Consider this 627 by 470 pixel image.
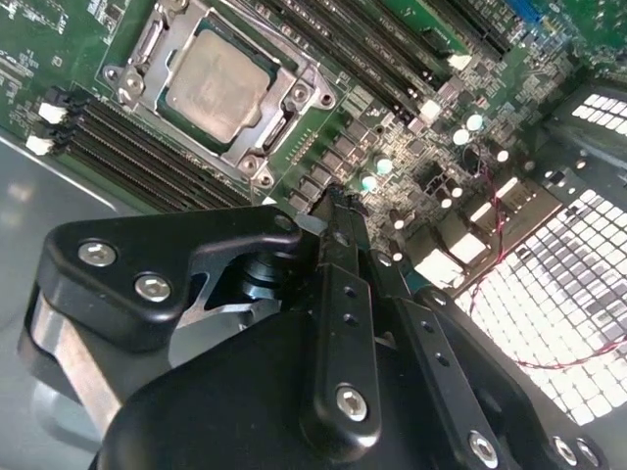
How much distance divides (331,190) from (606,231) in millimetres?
115

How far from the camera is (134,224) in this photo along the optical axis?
8.1 cm

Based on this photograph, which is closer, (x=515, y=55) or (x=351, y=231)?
(x=351, y=231)

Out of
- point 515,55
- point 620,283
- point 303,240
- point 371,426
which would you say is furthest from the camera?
point 515,55

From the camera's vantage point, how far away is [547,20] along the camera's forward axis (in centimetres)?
16.7

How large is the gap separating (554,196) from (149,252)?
0.191 m

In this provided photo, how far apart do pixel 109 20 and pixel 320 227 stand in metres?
0.150

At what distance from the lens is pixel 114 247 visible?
0.241 ft

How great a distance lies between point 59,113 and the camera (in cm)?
19.0

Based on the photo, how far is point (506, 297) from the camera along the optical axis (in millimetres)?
183

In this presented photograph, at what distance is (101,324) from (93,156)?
181 millimetres

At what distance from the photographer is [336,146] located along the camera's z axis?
0.202 metres

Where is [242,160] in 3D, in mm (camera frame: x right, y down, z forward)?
(-37, -39, 209)

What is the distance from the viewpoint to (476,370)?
0.097 m

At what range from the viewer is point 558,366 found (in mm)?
143

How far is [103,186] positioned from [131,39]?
84 millimetres

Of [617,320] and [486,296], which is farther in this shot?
[486,296]

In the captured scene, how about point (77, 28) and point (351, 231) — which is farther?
point (77, 28)

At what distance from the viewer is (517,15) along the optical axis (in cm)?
17.5

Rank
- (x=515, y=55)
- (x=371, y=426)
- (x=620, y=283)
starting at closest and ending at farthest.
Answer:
(x=371, y=426) < (x=620, y=283) < (x=515, y=55)

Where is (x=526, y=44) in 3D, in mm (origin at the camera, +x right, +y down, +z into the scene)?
(102, -90, 182)

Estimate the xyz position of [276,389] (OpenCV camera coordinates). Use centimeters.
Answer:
(-0.6, 2.7, 6.6)

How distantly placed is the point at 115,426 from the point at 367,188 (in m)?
0.177
